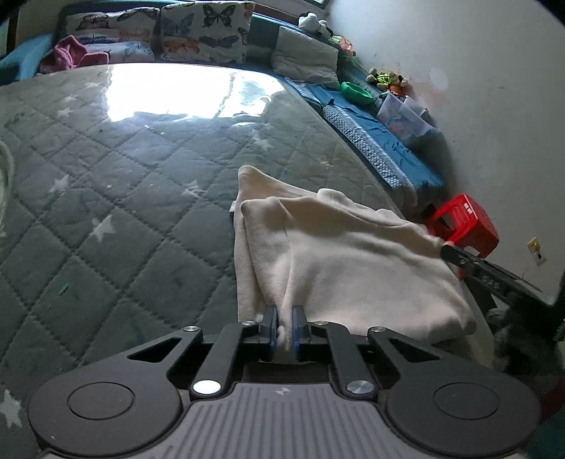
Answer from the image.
Input: How far is the point at 486,279 from where the picture was taken? Answer in inches.
Output: The camera is 7.9 inches from the point at 486,279.
Input: depth of the point at 61,196
Answer in inches.
Output: I'd say 6.2 inches.
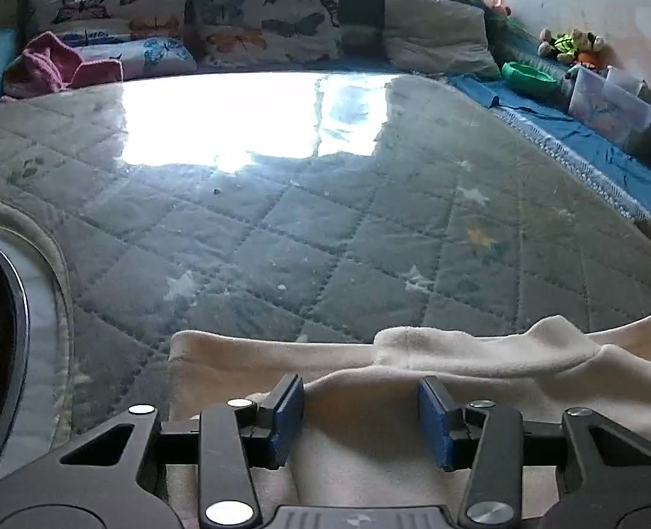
Input: How far is the point at 636,252 from where the picture was taken? Answer in inches.
Output: The camera is 13.2 inches from the point at 636,252.
Input: depth of the point at 462,258
Answer in inches.
Output: I'd say 11.1 inches.
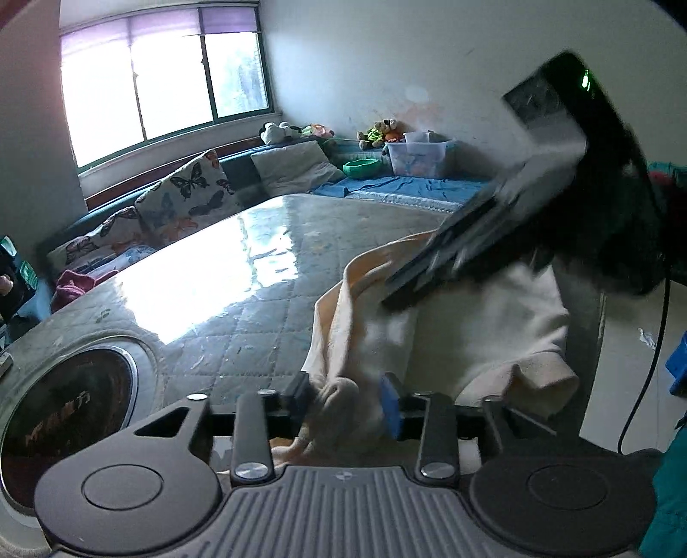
Input: How far is the point at 470,120 from where the picture was taken? Answer in inches.
Output: The camera is 67.0 inches from the point at 470,120.
Input: depth of the point at 189,247
Answer in inches.
Output: I'd say 21.2 inches.
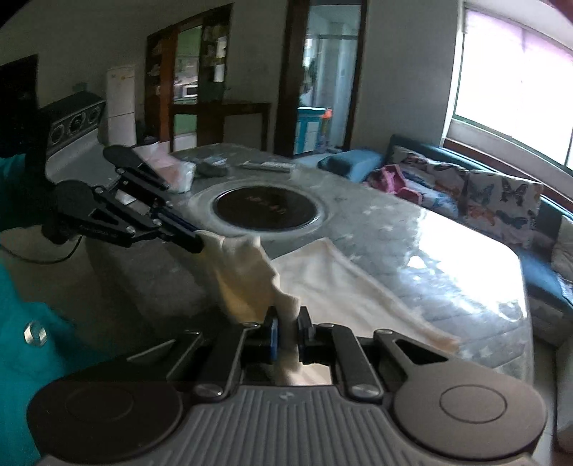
Input: How far is the point at 439,359 from where the picture was taken? Answer in inches.
Output: The camera is 2.7 inches from the point at 439,359.
Input: depth of the point at 411,47
Answer in inches.
Output: I'd say 57.5 inches.
